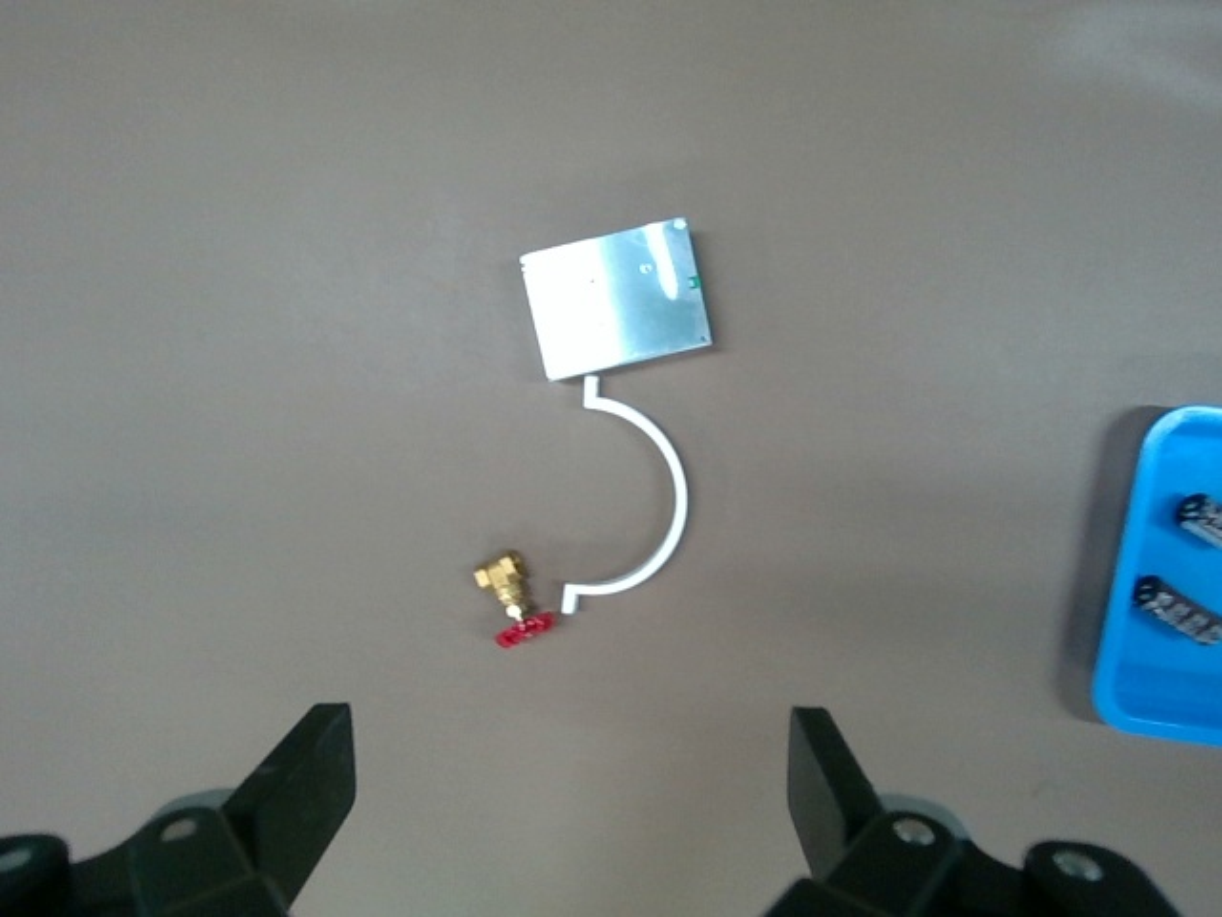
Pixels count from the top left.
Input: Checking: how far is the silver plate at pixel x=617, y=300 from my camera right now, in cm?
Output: Approximately 57.2 cm.
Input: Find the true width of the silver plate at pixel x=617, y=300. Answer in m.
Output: Approximately 0.132 m.
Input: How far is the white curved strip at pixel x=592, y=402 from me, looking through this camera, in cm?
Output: Approximately 60.0 cm.
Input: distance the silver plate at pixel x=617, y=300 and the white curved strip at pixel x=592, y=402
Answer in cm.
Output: Approximately 8.3 cm.
